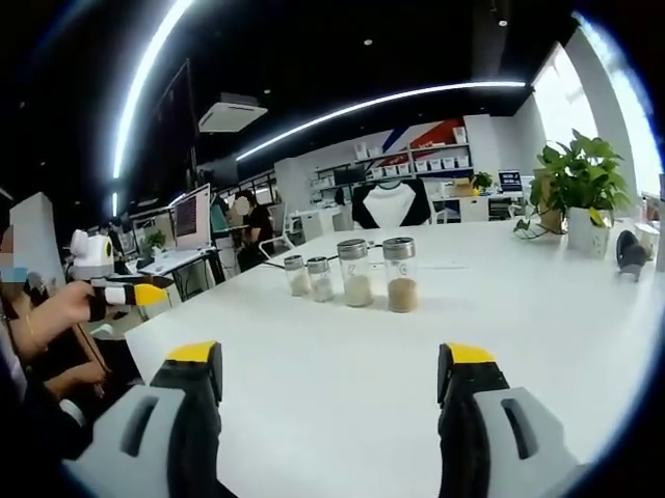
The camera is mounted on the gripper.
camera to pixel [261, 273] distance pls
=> I'd estimate 0.739 metres.
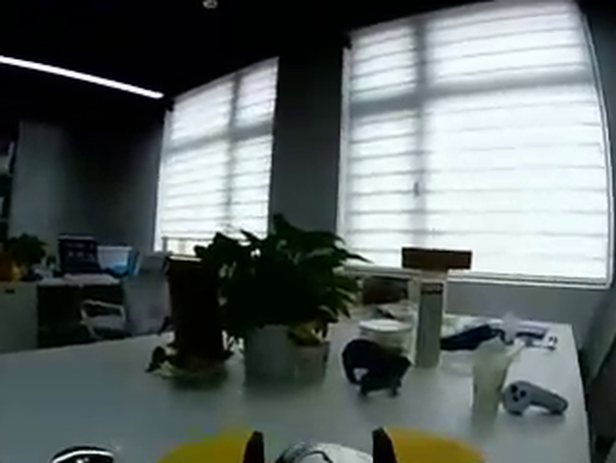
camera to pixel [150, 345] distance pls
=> I'd estimate 1.065 metres.
